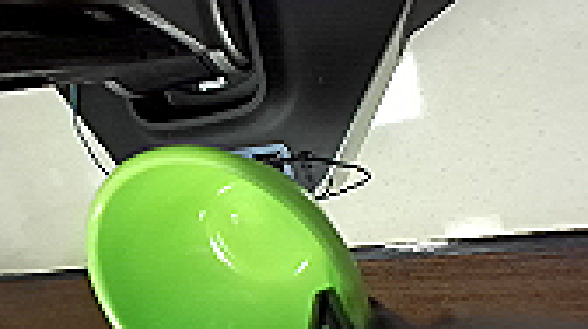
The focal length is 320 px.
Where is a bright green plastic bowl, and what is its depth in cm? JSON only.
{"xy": [218, 250], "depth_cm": 17.8}
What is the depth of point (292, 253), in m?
0.17
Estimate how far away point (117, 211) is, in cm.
15.3
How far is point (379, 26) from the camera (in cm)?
35.2
